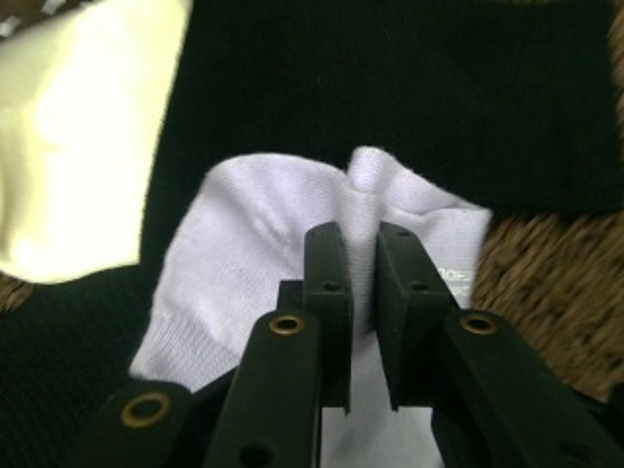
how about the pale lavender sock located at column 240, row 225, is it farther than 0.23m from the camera no
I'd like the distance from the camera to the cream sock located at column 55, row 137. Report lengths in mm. approximately 122mm
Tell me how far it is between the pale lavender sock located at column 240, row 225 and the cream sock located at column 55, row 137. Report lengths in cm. approximately 6.5cm
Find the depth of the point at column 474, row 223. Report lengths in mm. approximately 113mm
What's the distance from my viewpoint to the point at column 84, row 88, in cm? approximately 12.4cm
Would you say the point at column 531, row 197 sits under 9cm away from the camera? no
